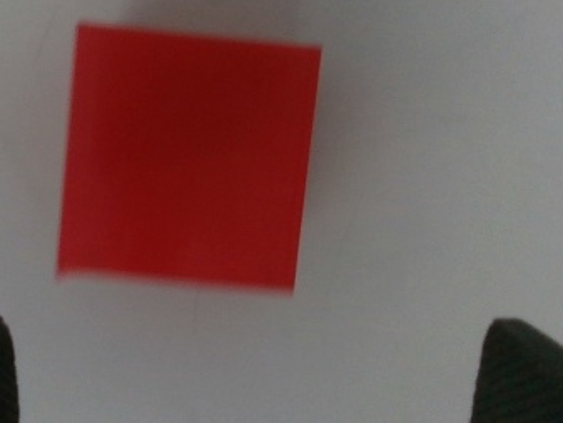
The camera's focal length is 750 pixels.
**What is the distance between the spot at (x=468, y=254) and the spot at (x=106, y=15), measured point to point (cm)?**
11.6cm.

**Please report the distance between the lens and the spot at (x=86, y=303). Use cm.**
20.2cm.

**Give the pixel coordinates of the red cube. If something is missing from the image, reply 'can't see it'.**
(x=186, y=152)

